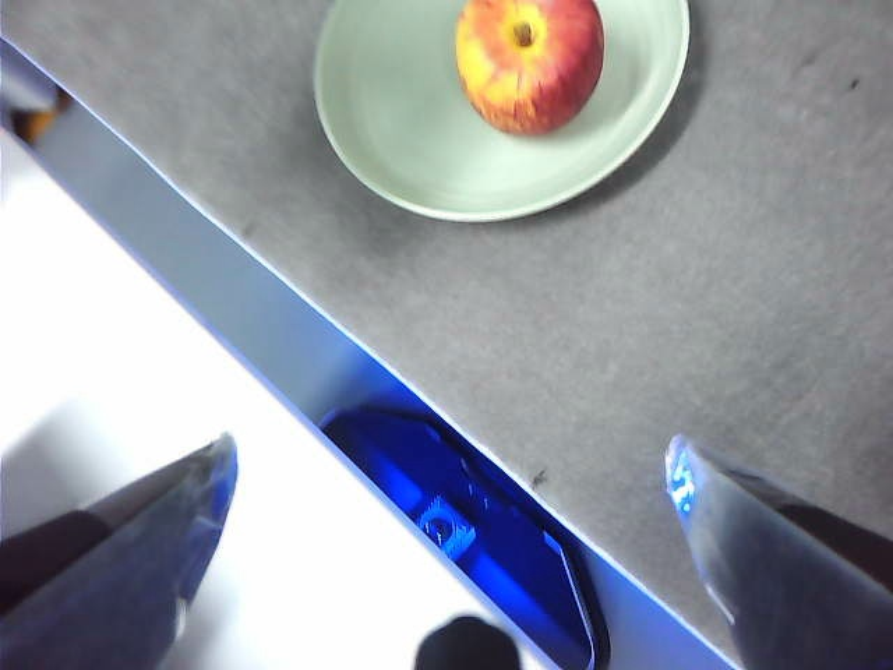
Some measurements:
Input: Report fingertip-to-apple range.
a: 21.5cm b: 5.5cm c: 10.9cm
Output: a
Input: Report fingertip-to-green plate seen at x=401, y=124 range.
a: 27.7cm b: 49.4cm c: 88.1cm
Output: a
